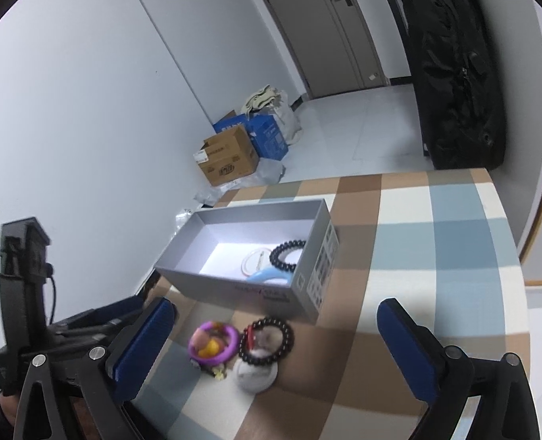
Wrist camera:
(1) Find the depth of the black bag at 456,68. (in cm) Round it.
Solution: 24 centimeters
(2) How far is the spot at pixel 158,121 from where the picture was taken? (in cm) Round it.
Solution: 107 centimeters
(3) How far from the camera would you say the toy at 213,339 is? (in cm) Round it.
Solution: 20 centimeters
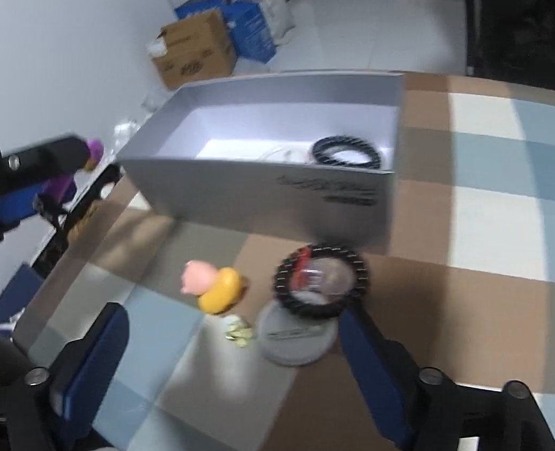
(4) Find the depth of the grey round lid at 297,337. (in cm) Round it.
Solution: 16 centimeters
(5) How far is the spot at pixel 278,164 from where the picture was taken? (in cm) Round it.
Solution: 16 centimeters
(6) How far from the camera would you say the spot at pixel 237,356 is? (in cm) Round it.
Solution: 16 centimeters
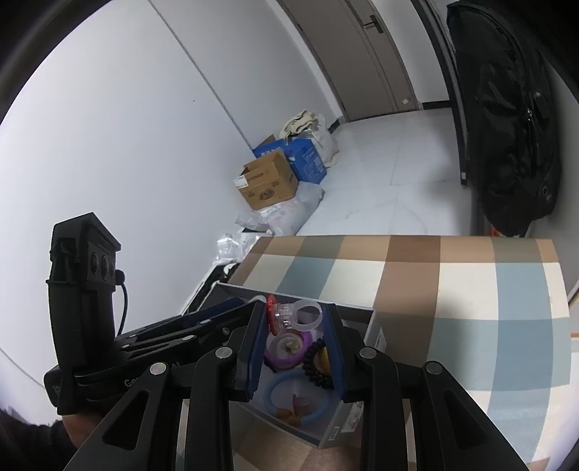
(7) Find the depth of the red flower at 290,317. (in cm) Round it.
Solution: 12 centimeters
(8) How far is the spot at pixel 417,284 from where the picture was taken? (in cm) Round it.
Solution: 19 centimeters
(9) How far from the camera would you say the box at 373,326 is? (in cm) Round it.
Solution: 13 centimeters
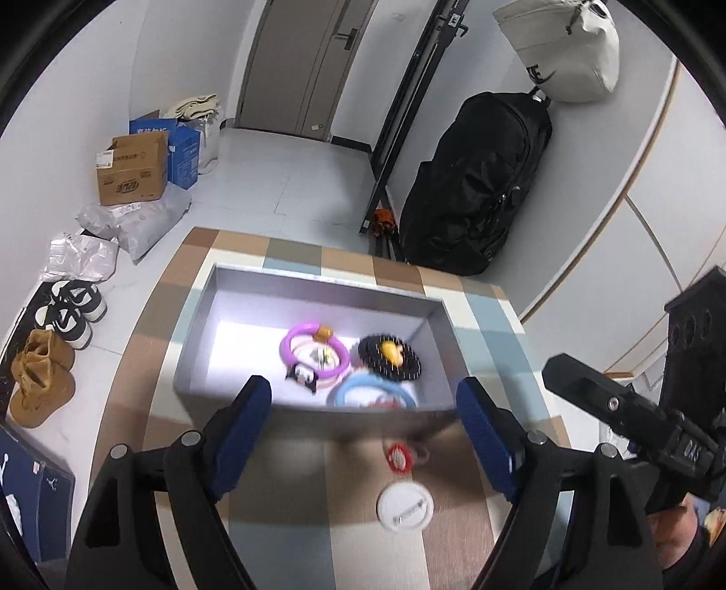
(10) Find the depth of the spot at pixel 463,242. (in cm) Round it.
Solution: 50 centimeters
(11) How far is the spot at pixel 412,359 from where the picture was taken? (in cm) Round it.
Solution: 23 centimeters
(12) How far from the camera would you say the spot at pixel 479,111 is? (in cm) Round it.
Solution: 41 centimeters
